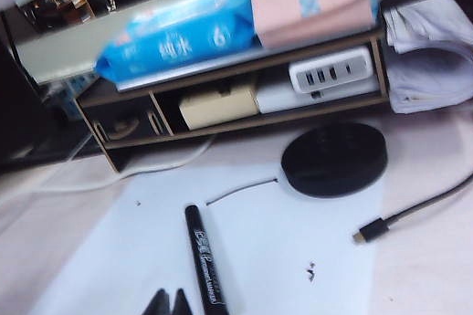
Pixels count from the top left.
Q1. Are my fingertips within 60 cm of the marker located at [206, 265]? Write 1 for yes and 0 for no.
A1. 1

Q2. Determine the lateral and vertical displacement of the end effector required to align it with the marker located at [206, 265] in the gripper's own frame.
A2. 0.1 cm to the right; 19.1 cm down

